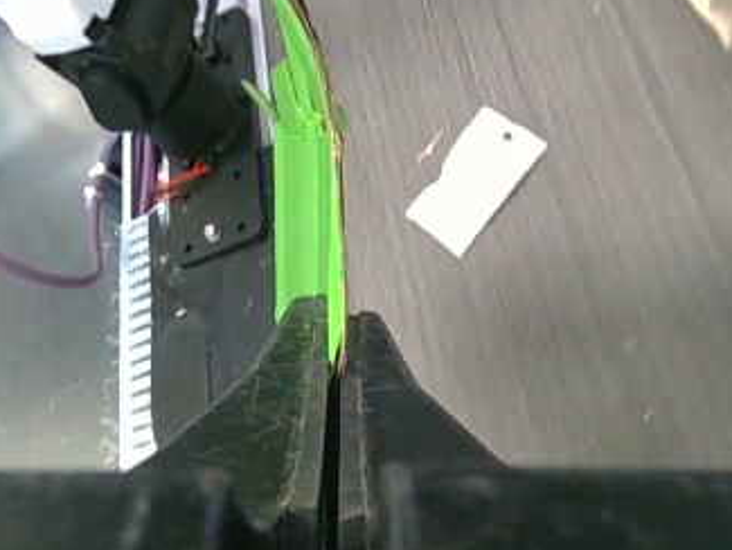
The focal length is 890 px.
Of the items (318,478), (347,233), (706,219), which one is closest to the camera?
(318,478)

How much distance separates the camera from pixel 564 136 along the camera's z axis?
1.569ft

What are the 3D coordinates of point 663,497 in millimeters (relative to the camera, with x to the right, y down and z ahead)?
(12, 9, 35)

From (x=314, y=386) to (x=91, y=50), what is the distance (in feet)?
1.346

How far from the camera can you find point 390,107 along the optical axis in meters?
0.542

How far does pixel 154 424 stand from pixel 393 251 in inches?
6.96

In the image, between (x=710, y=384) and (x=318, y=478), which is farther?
(x=710, y=384)

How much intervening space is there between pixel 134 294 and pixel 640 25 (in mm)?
354

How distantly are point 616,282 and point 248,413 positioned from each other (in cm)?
36.5

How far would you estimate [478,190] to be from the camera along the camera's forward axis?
48.7 cm

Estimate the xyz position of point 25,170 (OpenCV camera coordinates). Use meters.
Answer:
(-0.270, -0.083, 0.691)

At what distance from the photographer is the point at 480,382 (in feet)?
1.470

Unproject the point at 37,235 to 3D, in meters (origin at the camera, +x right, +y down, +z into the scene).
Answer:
(-0.245, -0.030, 0.653)

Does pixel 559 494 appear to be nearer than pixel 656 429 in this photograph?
Yes

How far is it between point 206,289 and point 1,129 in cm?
30.1

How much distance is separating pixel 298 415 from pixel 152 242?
514 millimetres

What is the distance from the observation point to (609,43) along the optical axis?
48.6 centimetres

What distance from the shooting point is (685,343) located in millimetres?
409

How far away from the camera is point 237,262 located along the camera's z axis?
54.7cm

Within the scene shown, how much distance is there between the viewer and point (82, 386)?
0.572 metres

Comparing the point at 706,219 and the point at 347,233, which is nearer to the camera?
the point at 706,219

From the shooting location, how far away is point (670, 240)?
43.0 cm

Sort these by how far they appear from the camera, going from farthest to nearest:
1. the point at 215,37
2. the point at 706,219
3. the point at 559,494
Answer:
the point at 215,37 > the point at 706,219 > the point at 559,494
